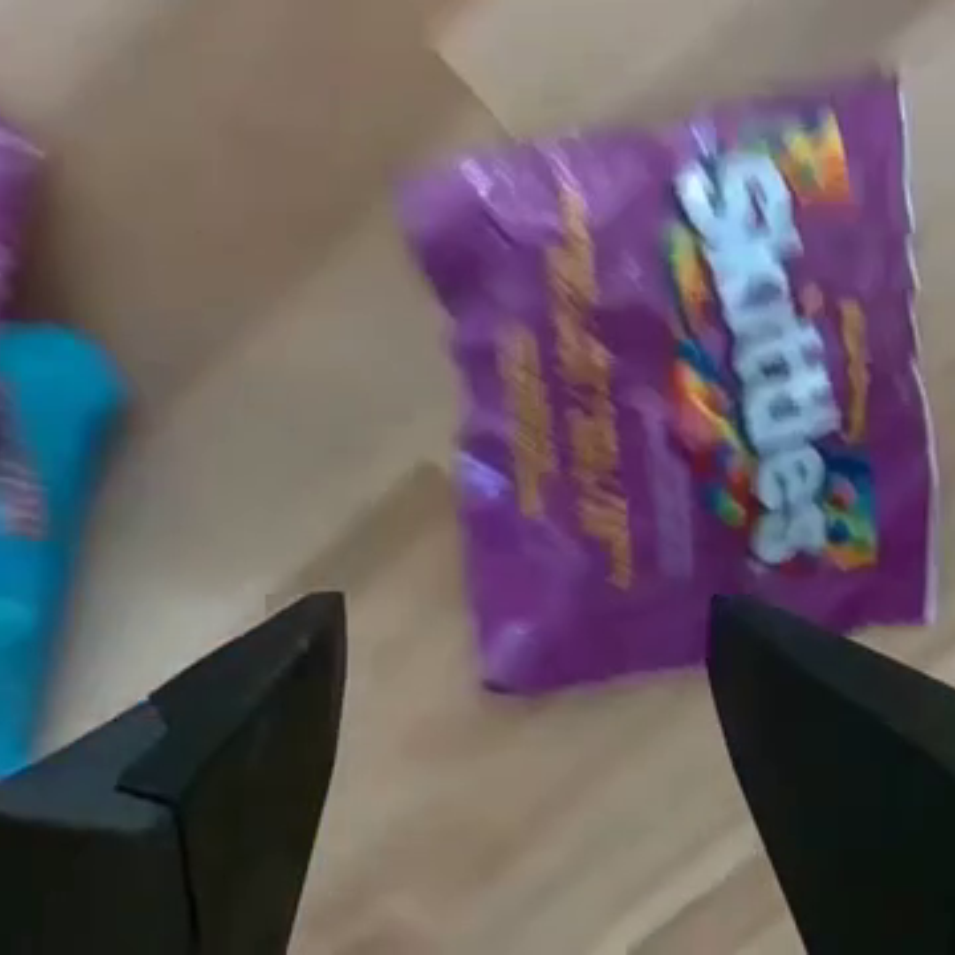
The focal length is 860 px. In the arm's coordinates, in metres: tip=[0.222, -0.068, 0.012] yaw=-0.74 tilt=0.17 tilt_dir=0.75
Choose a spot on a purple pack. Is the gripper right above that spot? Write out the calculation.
Purple pack: pixel (696, 518)
Where the gripper would land: (523, 569)
Error right in the image ~ 0.027 m
Error up in the image ~ 0.009 m
Image right, in the arm's axes = (cos(yaw), sin(yaw)) = (cos(-0.74), sin(-0.74)) = (0.738, -0.674)
Image up, in the arm's axes = (-sin(yaw), cos(yaw)) = (0.674, 0.738)
Move = error right * image right + error up * image up = 0.027 * (0.738, -0.674) + 0.009 * (0.674, 0.738) = (0.026, -0.012) m
New position = tip + move = (0.222, -0.068) + (0.026, -0.012) = (0.248, -0.080) m
Length of the move = sqrt(0.026**2 + (-0.012)**2) = 0.029 m
Lined up (within 0.02 m)? 0.029 >= 0.02, so no
